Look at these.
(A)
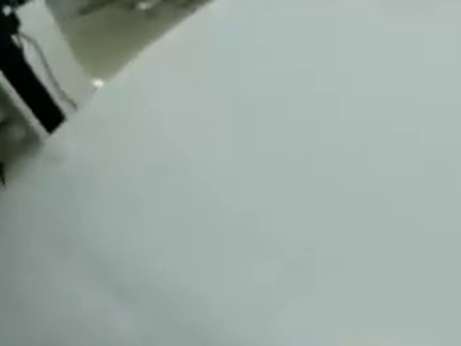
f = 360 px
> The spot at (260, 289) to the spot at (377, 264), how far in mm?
55
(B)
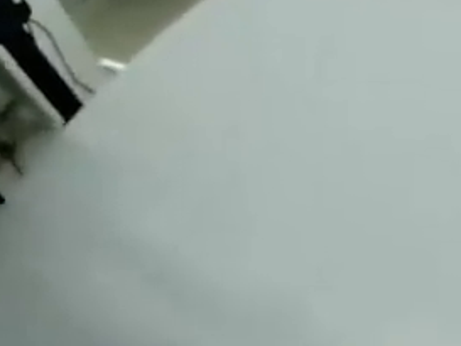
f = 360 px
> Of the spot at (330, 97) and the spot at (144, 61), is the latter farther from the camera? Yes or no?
Yes
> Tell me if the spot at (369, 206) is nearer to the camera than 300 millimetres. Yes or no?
Yes
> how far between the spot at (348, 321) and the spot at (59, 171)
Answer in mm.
252
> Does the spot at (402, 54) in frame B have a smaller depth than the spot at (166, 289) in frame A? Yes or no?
No
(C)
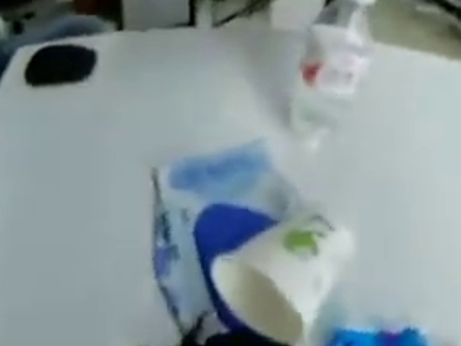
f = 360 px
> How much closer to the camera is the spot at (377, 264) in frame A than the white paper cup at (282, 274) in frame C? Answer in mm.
41
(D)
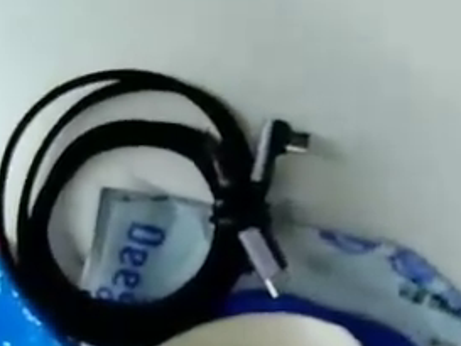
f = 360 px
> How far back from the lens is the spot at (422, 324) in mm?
132
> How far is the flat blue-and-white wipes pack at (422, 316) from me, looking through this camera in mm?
132
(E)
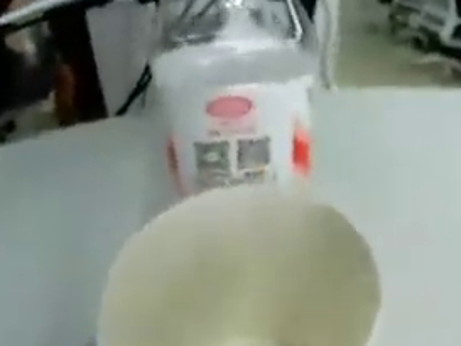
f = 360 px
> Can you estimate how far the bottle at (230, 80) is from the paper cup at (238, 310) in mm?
74
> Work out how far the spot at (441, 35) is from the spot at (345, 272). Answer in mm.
2996
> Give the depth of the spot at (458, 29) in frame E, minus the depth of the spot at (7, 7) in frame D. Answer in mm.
2073
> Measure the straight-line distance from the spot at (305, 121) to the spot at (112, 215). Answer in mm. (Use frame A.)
136
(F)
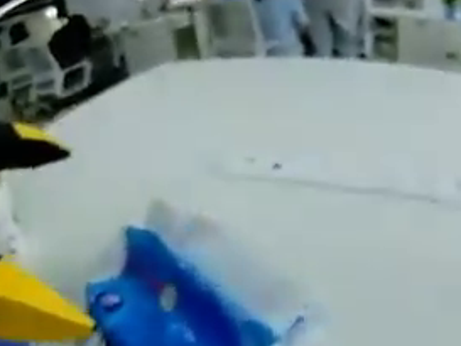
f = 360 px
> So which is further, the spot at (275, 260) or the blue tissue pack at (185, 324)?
spot at (275, 260)
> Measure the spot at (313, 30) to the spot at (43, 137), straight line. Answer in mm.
2452
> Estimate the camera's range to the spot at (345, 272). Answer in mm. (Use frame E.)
93
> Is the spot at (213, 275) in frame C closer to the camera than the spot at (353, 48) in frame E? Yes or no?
Yes
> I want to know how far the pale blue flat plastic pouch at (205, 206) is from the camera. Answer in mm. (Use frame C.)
296
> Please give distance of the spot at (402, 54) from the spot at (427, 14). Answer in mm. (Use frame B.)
84
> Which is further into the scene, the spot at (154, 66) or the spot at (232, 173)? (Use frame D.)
spot at (154, 66)
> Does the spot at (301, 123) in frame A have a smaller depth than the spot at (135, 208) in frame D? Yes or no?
No
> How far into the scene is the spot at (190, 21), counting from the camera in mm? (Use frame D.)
148
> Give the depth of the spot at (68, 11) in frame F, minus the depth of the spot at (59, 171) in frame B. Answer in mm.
4713
